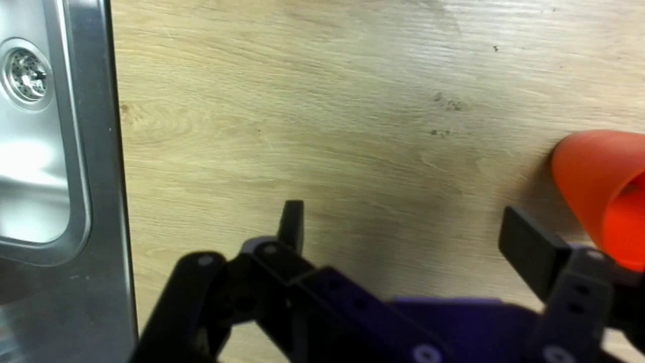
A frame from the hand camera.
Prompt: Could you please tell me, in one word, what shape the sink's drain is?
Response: Round

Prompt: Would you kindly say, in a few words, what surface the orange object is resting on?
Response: A wood-grain surface

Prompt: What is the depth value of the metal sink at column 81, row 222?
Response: around 47.2 cm

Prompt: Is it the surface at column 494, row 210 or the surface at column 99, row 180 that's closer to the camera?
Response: the surface at column 494, row 210

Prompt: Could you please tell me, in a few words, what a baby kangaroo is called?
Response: A joey

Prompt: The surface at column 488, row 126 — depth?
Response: around 32.4 cm

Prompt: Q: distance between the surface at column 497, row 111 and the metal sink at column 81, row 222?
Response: around 49.6 cm

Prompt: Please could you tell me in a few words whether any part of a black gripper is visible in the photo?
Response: Yes, it is visible

